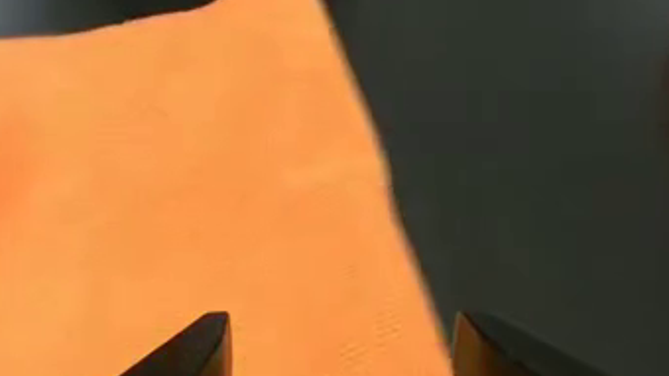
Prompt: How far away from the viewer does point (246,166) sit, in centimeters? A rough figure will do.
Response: 24cm

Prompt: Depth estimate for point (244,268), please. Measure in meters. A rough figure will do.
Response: 0.20m

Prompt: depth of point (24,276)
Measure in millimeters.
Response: 206mm

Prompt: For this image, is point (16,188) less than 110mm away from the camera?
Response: no

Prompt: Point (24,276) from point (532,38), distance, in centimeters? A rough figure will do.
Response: 22cm

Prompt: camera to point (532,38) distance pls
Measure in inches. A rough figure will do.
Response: 11in

